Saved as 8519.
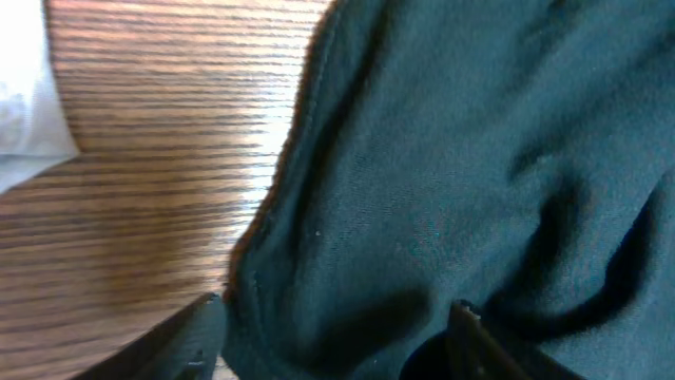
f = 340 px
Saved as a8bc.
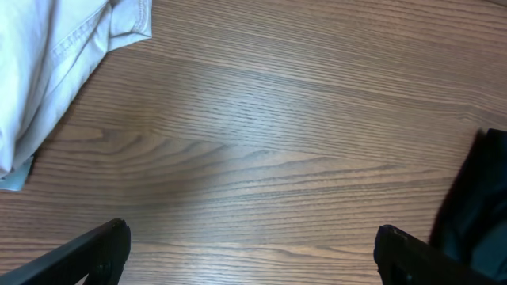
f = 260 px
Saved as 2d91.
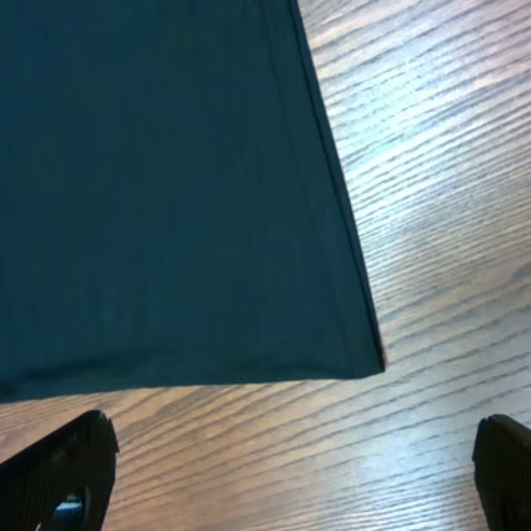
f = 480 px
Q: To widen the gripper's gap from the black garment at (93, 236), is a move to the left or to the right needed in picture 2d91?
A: Right
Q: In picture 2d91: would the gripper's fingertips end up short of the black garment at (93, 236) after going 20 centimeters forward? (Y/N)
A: Y
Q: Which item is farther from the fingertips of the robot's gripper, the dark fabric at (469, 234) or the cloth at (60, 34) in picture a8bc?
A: The dark fabric
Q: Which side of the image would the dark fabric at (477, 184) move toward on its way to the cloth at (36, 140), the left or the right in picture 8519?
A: Left
